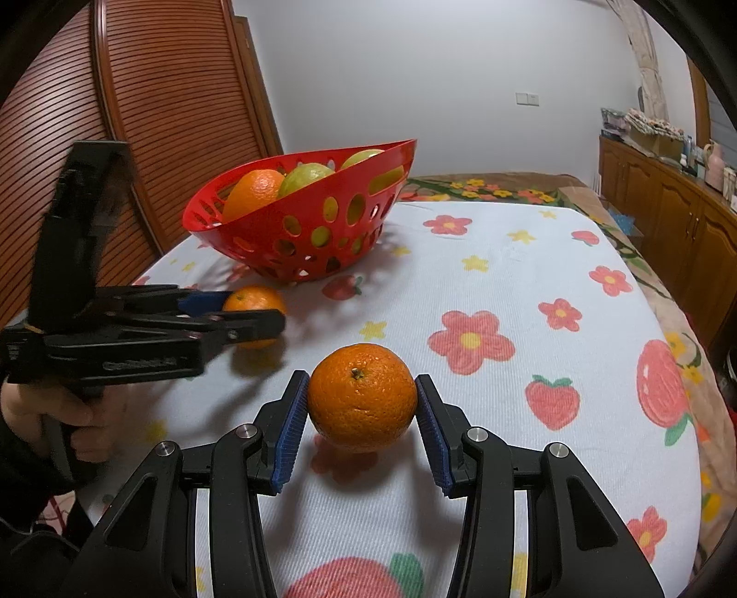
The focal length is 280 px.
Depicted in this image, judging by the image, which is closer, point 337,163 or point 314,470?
point 314,470

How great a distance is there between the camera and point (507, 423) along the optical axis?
0.122 metres

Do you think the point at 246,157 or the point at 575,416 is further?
the point at 246,157

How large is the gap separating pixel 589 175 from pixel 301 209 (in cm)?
237.5

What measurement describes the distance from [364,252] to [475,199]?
982 mm

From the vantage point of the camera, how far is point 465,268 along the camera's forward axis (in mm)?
231

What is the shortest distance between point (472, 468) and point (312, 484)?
89 mm

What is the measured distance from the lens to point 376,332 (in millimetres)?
195

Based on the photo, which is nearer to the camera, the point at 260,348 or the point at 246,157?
the point at 260,348

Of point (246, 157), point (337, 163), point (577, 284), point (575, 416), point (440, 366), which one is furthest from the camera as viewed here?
point (246, 157)

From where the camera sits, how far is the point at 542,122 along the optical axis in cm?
137.1

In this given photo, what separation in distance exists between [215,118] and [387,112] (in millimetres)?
1316

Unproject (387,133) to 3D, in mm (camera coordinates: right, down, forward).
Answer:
(191, -1271, 1825)

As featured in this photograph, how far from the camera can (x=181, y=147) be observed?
0.747 metres

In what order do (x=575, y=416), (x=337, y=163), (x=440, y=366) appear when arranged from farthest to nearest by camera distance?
(x=337, y=163), (x=440, y=366), (x=575, y=416)

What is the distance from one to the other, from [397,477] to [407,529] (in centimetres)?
2.7

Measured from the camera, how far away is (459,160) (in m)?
1.807

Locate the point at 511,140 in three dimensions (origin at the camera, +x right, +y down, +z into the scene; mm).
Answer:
(1062, -1166, 1563)

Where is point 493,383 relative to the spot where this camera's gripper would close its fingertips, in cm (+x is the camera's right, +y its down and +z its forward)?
(7.3, 0.8, 1.4)

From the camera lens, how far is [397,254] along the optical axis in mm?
270

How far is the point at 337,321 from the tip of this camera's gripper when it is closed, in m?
0.088

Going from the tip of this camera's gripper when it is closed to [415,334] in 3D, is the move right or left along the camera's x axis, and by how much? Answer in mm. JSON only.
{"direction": "right", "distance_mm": 35}

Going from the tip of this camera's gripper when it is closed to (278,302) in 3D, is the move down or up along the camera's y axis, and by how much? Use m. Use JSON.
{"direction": "up", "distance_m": 0.038}

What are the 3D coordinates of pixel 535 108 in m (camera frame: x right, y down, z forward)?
(1.199, -1.360, 1.327)

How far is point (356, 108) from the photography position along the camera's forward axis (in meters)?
1.744

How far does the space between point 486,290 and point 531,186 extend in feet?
3.949

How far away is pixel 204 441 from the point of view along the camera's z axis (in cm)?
14.5
